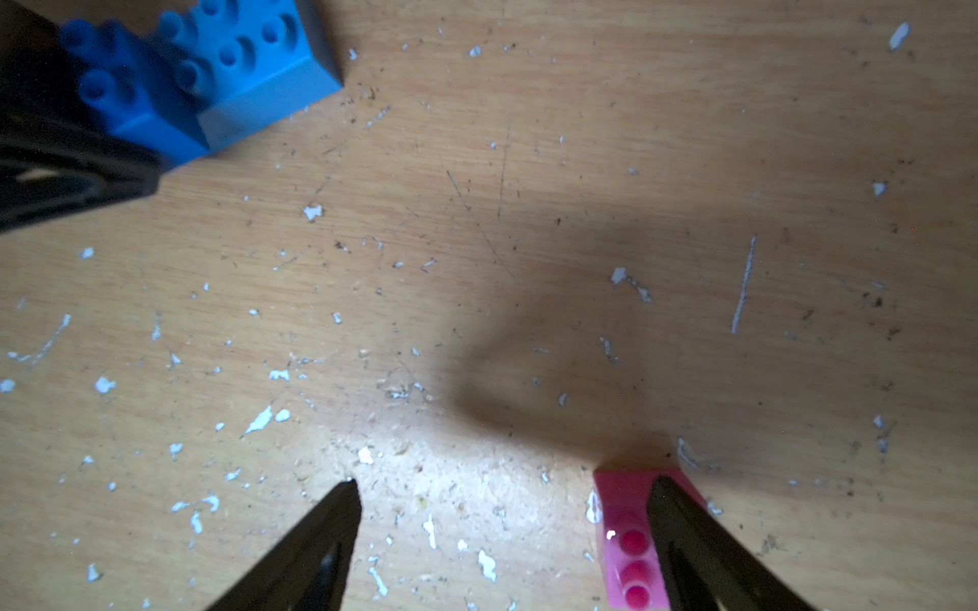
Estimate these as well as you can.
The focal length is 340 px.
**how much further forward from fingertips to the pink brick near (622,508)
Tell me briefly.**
The pink brick near (622,508): 0.006 meters.

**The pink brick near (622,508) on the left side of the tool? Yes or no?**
no

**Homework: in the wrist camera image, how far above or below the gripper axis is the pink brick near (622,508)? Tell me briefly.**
Approximately 0.012 meters down.

